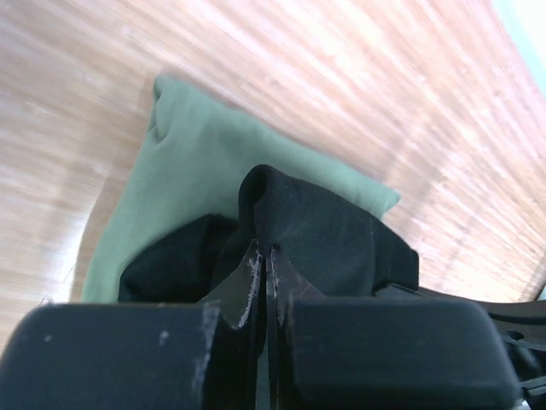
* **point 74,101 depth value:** 17.4 centimetres
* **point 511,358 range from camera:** 19.3 centimetres
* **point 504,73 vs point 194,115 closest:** point 194,115
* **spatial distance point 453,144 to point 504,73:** 10.0 centimetres
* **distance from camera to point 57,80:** 16.8 centimetres
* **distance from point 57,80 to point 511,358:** 29.2 centimetres
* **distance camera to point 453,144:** 34.9 centimetres
